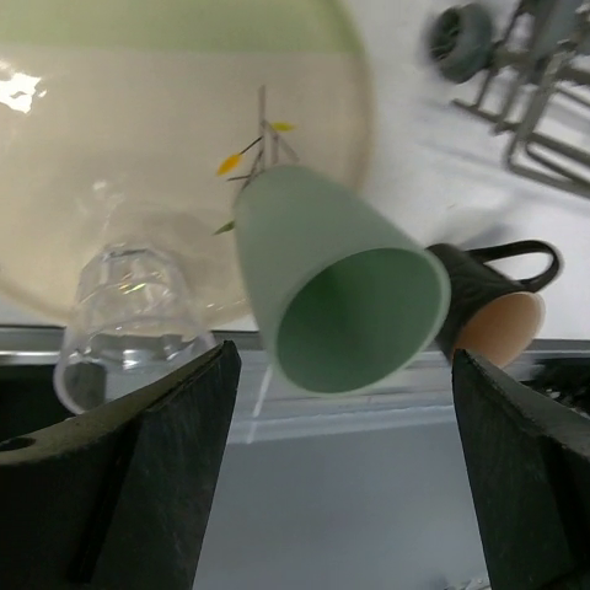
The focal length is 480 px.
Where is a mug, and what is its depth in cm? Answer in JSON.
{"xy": [349, 298], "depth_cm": 24.4}
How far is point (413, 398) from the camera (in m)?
0.43
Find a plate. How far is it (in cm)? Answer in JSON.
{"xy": [114, 110], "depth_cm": 20.7}
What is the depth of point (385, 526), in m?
0.56
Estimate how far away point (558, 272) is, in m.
0.30
